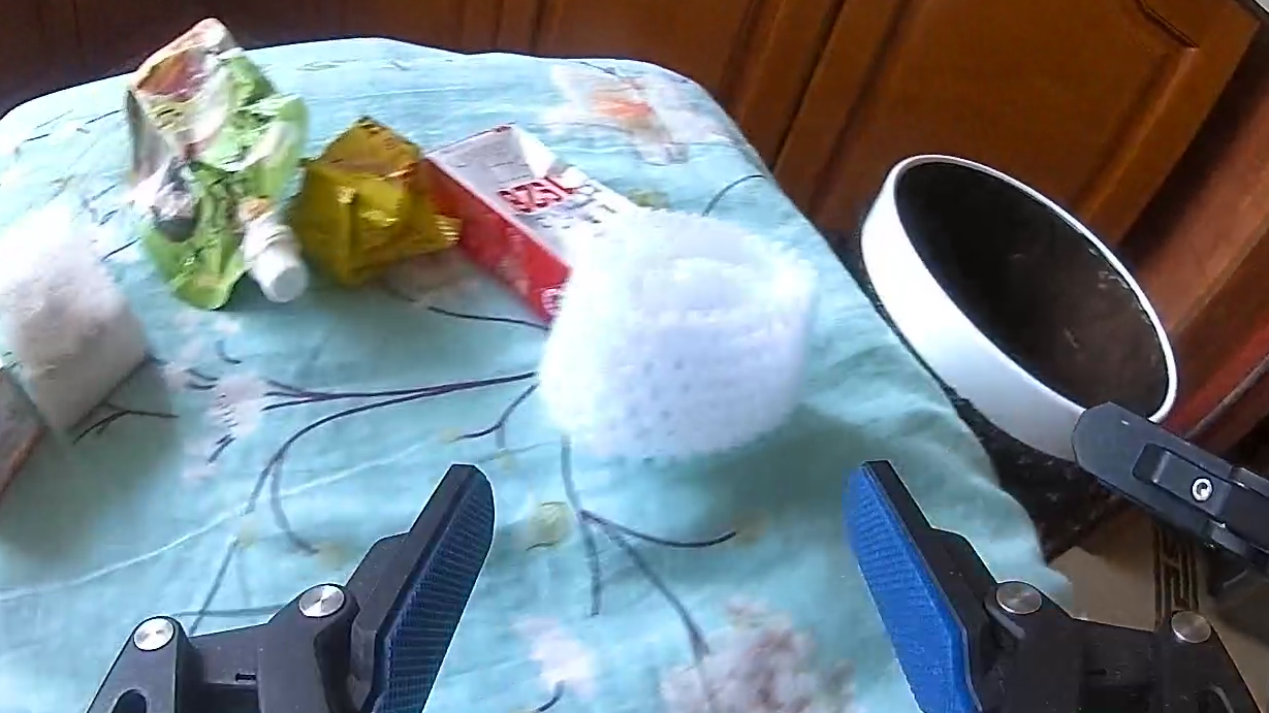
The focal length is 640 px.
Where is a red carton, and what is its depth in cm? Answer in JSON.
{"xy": [506, 212], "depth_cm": 21.3}
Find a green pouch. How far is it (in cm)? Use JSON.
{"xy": [215, 179], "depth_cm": 18.5}
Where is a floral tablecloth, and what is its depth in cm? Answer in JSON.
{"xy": [522, 669], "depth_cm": 15.3}
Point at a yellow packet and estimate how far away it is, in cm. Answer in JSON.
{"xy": [366, 212], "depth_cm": 19.1}
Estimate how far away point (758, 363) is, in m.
0.168
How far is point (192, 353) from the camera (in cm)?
18.2
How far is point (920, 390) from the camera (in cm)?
24.9
